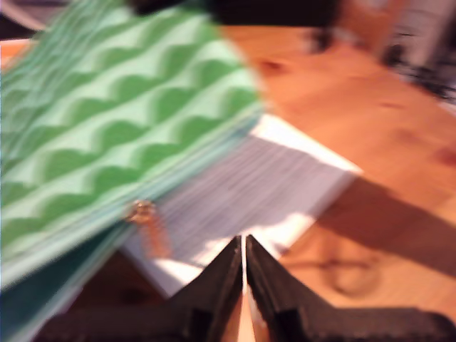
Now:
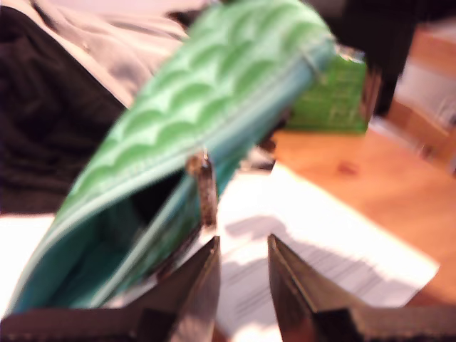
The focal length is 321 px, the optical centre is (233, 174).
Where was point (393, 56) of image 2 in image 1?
moved
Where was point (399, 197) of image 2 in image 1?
[325, 93]
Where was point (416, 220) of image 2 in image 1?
[339, 116]
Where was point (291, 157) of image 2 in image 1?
hidden
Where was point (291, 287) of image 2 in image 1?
on the gripper
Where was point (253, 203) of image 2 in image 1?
hidden
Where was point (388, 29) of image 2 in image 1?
out of view
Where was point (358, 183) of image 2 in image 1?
[285, 81]
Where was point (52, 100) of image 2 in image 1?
out of view
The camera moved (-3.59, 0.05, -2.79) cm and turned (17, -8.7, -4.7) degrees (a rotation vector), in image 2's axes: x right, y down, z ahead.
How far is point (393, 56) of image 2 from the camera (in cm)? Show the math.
Same point in image 1: it moved, so can't triangulate
Estimated depth ≈ 14.8 cm
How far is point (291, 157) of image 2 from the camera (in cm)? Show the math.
Same point in image 1: hidden, so can't triangulate
Estimated depth ≈ 48.1 cm
